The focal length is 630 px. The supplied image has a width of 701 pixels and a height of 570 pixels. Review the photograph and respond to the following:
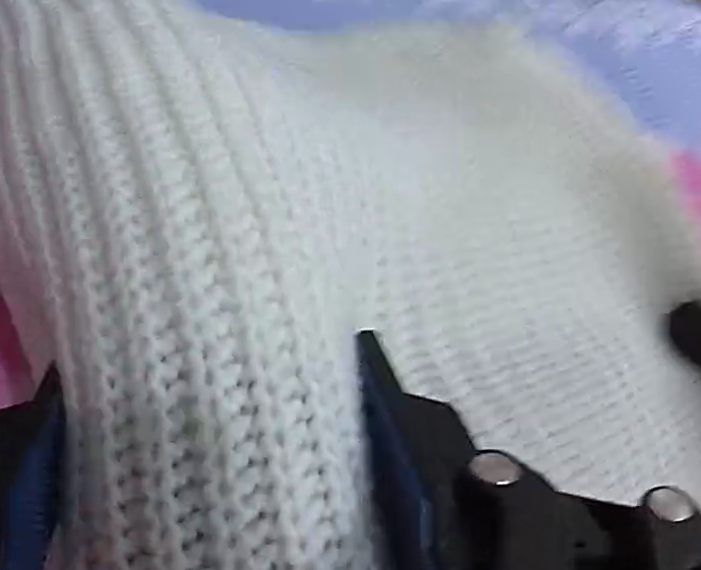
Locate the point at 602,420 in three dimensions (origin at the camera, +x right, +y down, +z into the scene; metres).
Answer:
(0.068, 0.037, 0.155)

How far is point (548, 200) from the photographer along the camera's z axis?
19.3cm

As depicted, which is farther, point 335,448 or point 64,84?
point 64,84

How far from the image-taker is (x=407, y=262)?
15.6 centimetres

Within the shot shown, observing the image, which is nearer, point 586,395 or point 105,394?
point 105,394

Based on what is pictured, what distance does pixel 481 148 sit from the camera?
197 millimetres

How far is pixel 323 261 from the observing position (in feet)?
0.398

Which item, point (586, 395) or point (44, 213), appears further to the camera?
point (586, 395)

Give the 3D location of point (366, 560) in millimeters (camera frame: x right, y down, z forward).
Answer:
(4, 43, 92)

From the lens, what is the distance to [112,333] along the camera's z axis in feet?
0.332

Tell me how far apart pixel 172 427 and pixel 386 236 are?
0.264ft

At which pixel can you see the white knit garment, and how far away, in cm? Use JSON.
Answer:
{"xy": [266, 223], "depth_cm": 11.6}

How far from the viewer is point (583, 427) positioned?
151 millimetres

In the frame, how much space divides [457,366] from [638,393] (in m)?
0.063

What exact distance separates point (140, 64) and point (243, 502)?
99 mm

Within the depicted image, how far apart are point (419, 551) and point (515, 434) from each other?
68mm

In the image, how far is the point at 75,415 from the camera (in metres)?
0.097

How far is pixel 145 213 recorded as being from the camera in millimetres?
110
